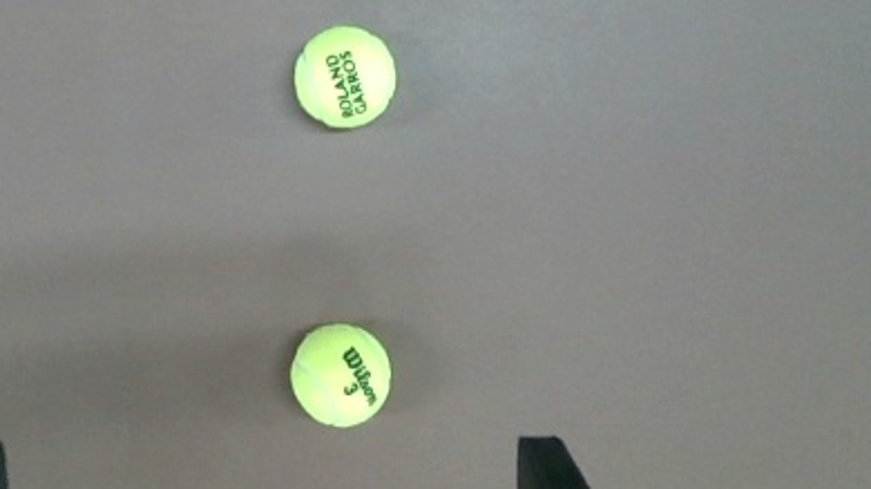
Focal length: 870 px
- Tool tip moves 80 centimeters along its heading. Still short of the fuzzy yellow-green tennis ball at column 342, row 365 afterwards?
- No
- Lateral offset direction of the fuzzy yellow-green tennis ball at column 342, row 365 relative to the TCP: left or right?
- Right
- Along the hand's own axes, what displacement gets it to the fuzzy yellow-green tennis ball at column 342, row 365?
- 2.9 centimeters to the right, 13.3 centimeters down, 38.7 centimeters forward
